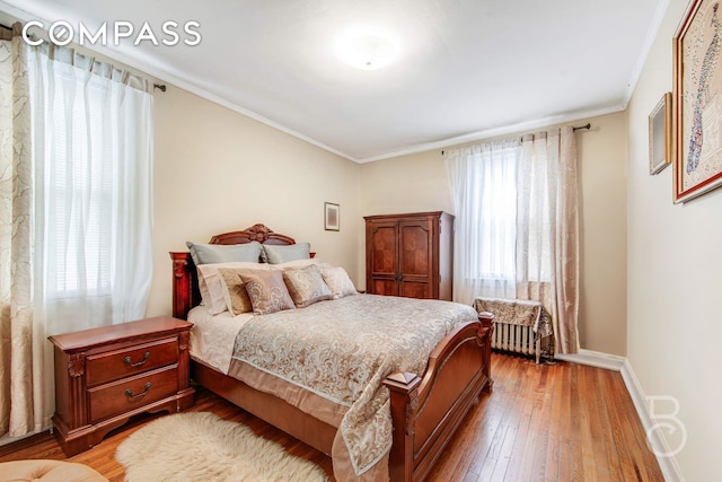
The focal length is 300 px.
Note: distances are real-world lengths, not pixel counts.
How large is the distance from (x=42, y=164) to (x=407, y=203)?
377 cm

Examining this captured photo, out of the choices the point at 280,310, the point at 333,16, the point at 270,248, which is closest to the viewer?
the point at 333,16

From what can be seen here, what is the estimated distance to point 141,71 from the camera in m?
2.45

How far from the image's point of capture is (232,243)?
300 centimetres

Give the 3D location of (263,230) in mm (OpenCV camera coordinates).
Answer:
(-1077, -112, 3301)

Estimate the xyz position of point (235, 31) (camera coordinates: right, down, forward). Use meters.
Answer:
(-0.85, -1.42, 2.02)

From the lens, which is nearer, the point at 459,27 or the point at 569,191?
the point at 459,27

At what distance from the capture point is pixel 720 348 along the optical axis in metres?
1.13

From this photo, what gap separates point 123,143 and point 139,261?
0.90 meters

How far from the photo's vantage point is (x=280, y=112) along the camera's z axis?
326cm

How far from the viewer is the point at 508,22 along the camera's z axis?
1907mm

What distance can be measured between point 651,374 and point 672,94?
178 centimetres

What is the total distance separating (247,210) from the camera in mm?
3248

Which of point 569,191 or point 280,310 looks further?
point 569,191

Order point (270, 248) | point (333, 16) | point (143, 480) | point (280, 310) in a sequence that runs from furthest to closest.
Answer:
point (270, 248) → point (280, 310) → point (333, 16) → point (143, 480)

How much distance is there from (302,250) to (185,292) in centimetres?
129

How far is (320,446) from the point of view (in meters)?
1.63

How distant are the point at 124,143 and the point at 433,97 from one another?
267 cm

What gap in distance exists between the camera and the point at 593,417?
2158mm

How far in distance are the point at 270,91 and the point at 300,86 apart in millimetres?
329

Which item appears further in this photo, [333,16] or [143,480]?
[333,16]

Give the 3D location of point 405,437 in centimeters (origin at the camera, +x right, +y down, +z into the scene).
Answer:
(21, 90, 138)

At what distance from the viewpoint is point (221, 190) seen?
2996mm
